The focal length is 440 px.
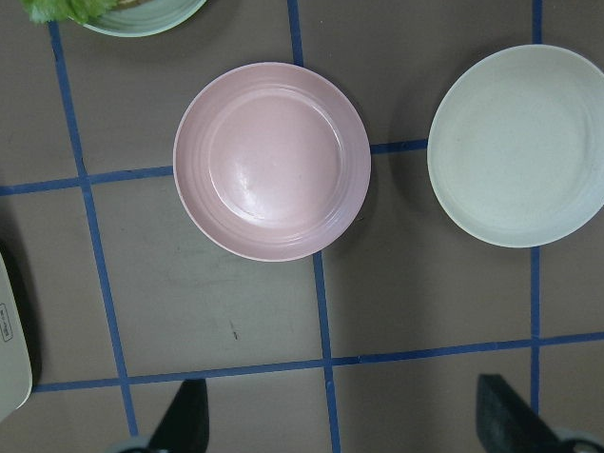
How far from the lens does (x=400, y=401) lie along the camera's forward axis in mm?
524

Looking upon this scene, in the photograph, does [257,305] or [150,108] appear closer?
[150,108]

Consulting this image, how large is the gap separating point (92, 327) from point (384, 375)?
1.126 feet

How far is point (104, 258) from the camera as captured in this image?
0.493 m

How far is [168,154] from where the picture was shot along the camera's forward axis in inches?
18.57

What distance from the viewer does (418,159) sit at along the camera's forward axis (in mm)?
468

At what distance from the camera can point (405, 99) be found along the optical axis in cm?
45.6

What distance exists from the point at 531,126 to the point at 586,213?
0.353 ft

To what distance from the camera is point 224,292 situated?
19.70 inches

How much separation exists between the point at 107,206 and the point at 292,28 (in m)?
0.272

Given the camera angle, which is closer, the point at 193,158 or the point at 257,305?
the point at 193,158

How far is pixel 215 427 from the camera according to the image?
0.533 m

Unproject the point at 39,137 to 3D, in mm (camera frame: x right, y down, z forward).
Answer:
(-277, -94, 467)

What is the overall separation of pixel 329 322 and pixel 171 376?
0.197 meters

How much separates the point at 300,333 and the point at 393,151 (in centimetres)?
22.9

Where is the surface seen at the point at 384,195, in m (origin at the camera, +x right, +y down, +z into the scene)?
(0.090, -0.033, 0.477)

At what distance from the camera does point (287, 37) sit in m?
0.447

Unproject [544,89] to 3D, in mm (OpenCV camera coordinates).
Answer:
(244, -138, 442)

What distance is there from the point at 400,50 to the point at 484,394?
387 millimetres

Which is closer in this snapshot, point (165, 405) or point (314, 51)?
point (314, 51)

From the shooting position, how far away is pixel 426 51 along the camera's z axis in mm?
447
